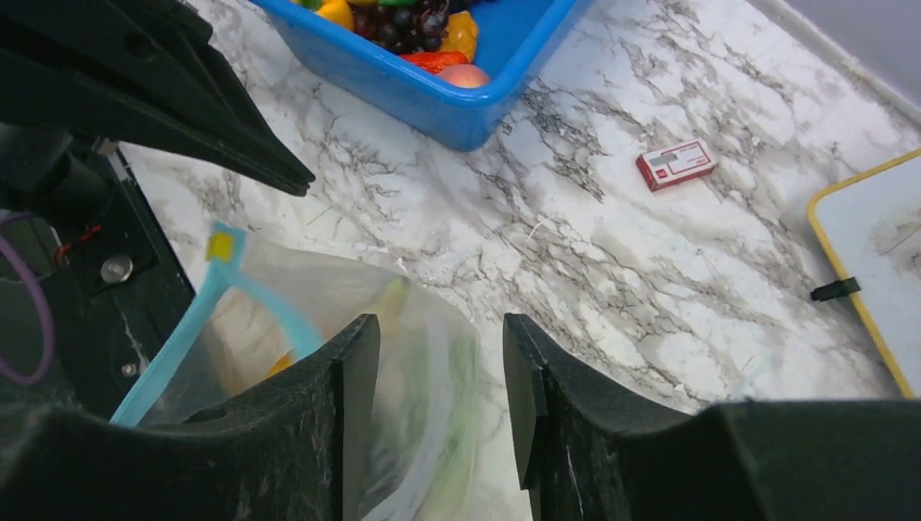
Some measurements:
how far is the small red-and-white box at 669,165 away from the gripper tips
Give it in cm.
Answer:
Approximately 40.1 cm.
